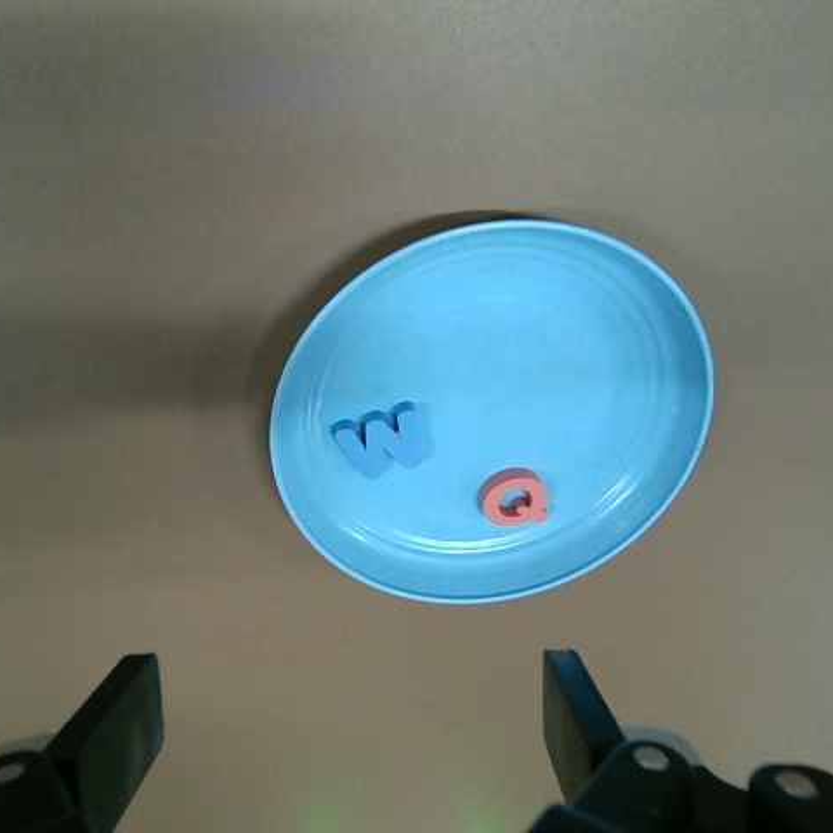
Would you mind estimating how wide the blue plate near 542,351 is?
0.193 m
